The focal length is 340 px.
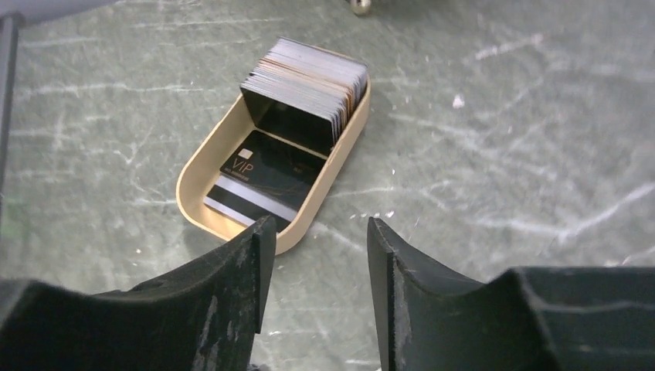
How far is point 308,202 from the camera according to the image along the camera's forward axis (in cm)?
24.1

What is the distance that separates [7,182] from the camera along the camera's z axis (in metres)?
0.317

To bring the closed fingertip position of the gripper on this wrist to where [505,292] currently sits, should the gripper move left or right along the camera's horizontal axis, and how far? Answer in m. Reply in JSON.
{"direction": "right", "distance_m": 0.027}

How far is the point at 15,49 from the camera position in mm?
401

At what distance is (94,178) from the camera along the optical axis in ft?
1.023

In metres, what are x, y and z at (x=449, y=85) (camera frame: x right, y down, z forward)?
(0.116, -0.099, 0.335)

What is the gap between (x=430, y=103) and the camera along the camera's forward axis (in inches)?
12.82

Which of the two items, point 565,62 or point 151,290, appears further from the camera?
point 565,62

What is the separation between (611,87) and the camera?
1.052ft

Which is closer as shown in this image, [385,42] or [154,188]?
[154,188]

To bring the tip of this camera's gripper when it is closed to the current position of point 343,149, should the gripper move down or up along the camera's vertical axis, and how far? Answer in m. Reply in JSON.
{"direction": "up", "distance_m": 0.047}

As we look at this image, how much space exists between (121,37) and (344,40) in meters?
0.269

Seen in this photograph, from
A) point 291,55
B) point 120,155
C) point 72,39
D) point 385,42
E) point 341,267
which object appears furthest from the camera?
point 72,39

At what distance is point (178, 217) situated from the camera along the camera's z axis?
0.288 m

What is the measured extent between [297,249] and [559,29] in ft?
1.191

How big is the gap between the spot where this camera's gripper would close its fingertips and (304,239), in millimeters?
127

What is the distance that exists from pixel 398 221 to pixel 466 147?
3.81 inches

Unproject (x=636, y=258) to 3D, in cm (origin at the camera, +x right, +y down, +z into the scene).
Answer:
(22.7, 5.6, 24.9)

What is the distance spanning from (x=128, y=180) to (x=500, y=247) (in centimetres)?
32.8

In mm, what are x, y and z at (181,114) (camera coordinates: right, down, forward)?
(-155, -70, 339)

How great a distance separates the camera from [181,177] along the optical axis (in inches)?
10.01

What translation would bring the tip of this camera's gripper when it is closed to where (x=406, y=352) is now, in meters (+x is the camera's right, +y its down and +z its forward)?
(0.024, 0.024, -0.066)

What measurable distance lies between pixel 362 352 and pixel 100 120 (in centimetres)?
33.9

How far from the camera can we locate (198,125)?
33.2cm

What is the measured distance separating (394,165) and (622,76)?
9.82 inches

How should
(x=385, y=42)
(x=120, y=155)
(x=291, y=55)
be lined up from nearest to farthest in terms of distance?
(x=291, y=55) < (x=120, y=155) < (x=385, y=42)
